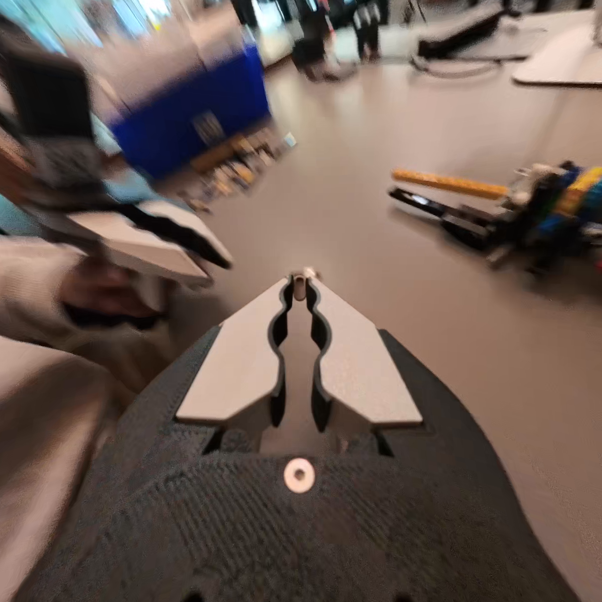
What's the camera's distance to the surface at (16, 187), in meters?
I'd say 1.298m.
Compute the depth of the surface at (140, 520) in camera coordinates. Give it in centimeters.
Its depth is about 4.4cm.
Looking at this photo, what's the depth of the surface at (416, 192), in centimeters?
The surface at (416, 192) sits about 26.2cm away.
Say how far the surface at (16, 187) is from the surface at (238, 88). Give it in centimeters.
Roughly 161.5cm in a straight line.
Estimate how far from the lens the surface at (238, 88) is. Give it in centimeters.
Its depth is about 44.5cm.
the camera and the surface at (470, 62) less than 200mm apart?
Nope.
